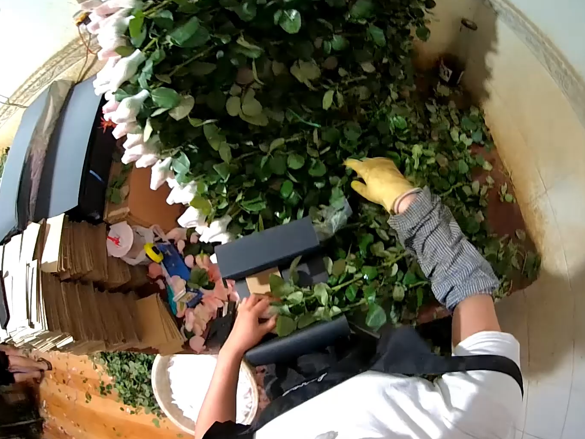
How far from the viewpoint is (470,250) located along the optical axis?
0.373 m

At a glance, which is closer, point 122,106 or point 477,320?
point 477,320

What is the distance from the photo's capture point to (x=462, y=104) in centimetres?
86.1

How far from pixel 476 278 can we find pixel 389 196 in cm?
21.2

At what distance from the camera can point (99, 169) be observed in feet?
1.937

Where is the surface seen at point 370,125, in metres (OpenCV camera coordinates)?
(0.204, -0.247, 0.641)

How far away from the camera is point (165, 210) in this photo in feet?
2.279

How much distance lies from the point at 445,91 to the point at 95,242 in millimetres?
1340

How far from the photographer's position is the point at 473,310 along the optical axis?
307 millimetres

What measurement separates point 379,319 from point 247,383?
0.924 meters

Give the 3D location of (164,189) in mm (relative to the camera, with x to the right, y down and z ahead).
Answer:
(-361, -85, 679)

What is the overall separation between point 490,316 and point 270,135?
22.62 inches

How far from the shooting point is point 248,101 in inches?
18.87

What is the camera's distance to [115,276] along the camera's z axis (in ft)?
1.902

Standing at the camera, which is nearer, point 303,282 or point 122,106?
point 122,106

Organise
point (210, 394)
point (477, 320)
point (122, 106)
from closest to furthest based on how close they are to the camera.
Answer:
point (477, 320), point (122, 106), point (210, 394)

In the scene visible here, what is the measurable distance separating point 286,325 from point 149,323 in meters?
0.417

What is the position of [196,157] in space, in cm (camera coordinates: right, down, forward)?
(-19.7, -12.9, 51.1)

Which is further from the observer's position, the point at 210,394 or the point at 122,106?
the point at 210,394

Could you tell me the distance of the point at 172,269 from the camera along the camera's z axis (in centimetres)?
69.6

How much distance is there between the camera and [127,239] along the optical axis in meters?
0.588

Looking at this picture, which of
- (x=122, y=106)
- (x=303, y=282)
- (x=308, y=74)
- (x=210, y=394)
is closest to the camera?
(x=122, y=106)

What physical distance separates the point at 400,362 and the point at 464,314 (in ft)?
0.466
